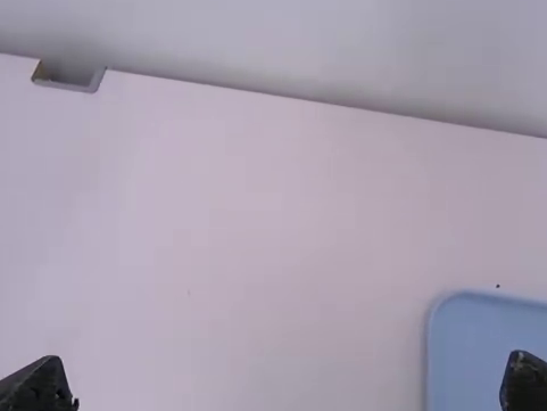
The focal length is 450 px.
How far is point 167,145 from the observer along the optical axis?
0.406m

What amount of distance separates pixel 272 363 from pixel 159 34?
0.311 m

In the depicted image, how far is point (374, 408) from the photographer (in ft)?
1.024

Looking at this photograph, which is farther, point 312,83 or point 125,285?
point 312,83

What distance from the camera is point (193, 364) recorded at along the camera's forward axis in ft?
1.047

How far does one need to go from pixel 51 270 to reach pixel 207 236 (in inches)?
4.80

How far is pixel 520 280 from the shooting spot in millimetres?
364

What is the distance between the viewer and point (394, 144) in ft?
1.385

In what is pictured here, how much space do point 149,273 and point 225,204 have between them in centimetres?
8.4

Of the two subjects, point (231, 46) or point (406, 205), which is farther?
point (231, 46)

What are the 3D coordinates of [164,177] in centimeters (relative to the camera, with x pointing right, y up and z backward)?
(-9.4, 2.4, -39.0)

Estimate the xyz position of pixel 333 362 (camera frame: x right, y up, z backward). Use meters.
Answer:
(0.045, -0.116, -0.325)

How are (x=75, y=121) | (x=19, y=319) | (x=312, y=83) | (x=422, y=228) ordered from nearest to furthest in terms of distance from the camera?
(x=19, y=319) < (x=422, y=228) < (x=75, y=121) < (x=312, y=83)

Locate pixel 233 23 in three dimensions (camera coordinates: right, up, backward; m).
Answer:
(-0.035, 0.161, -0.399)

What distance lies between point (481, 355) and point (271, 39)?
31.9 centimetres

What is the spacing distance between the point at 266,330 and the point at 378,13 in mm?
271

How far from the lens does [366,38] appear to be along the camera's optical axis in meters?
0.392

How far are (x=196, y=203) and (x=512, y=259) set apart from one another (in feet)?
0.896

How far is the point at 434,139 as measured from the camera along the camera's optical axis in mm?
429

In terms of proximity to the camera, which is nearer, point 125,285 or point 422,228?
point 125,285

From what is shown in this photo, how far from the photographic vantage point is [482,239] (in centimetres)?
38.0

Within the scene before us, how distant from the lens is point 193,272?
1.154 feet

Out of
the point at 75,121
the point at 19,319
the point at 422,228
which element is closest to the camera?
the point at 19,319
